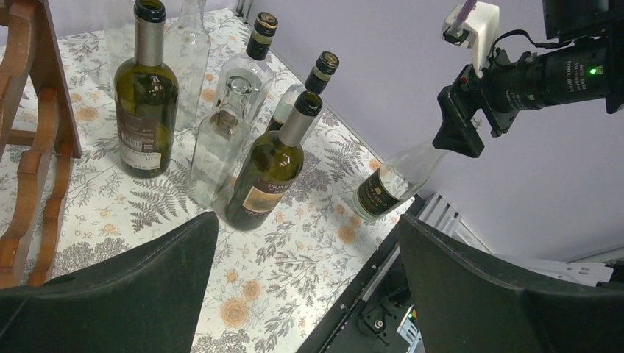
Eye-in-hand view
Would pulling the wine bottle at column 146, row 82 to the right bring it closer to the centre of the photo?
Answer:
Yes.
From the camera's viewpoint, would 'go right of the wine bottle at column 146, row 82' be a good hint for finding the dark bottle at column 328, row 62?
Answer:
Yes.
